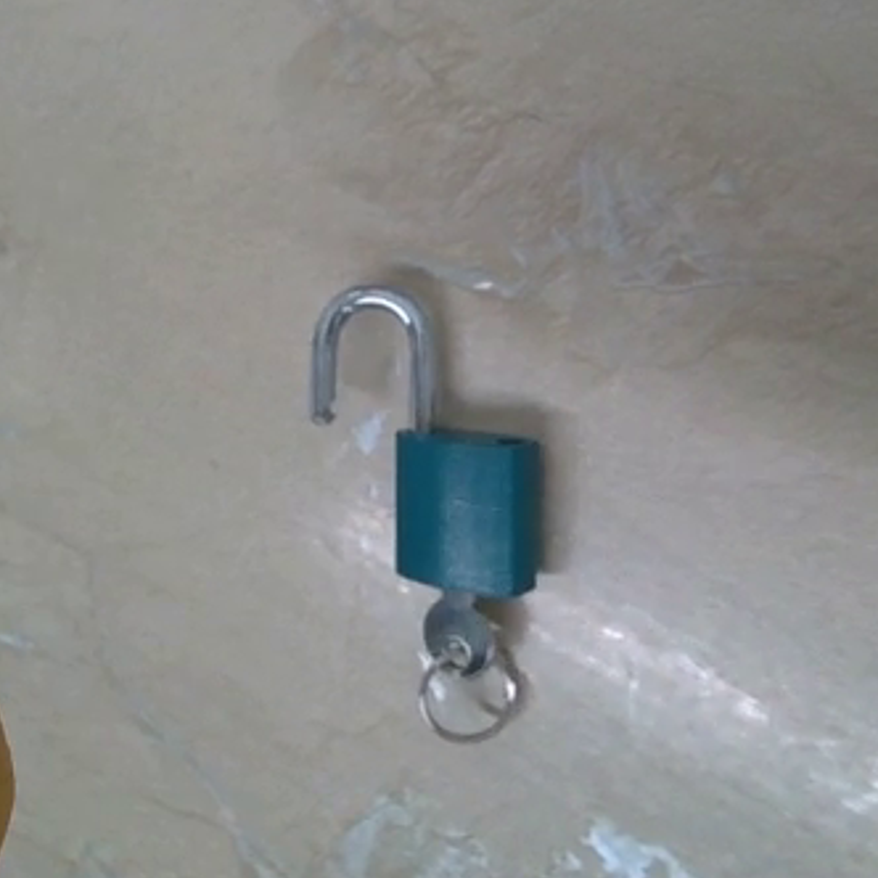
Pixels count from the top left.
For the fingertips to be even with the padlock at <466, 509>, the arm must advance 7 centimetres.
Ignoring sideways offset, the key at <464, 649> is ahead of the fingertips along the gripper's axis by 6 centimetres.
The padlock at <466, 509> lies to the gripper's left.
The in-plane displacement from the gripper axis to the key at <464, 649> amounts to 1 centimetre left and 4 centimetres down.
